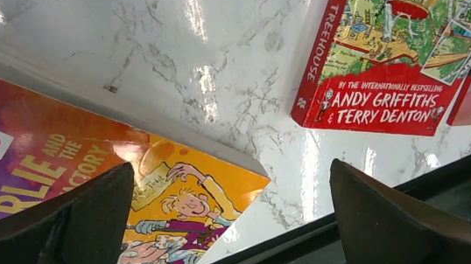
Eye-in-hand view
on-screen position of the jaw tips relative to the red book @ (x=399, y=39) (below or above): below
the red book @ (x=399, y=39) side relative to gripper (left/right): right
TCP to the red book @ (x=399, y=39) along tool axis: 10.0 centimeters
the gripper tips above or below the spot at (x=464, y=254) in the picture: above
